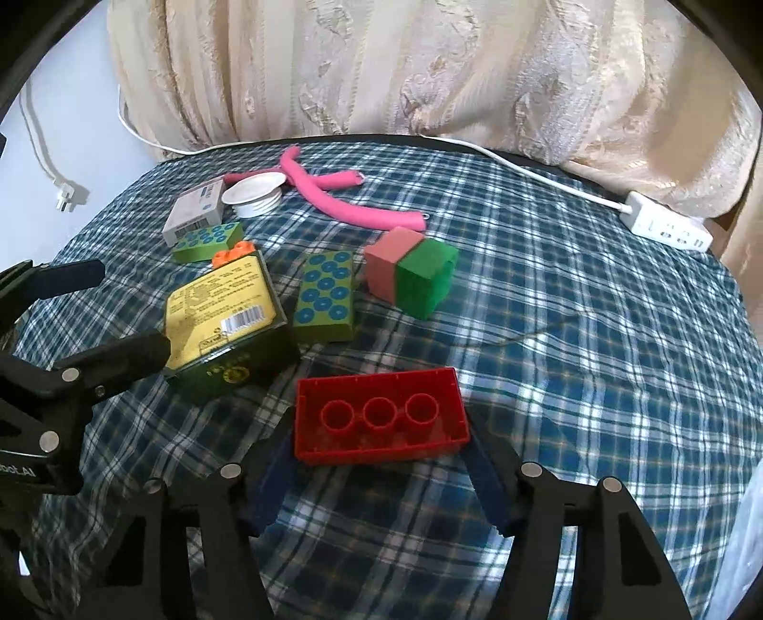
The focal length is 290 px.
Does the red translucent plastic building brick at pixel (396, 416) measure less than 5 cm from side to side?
yes
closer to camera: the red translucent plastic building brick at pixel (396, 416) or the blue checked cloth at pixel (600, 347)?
the red translucent plastic building brick
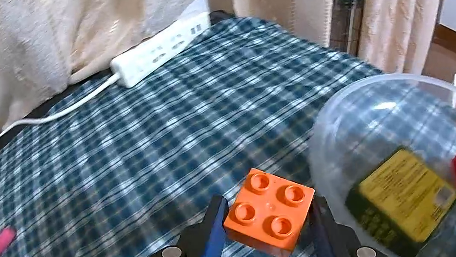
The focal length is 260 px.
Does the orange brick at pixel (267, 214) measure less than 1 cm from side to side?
no
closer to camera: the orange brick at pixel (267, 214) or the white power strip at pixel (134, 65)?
the orange brick
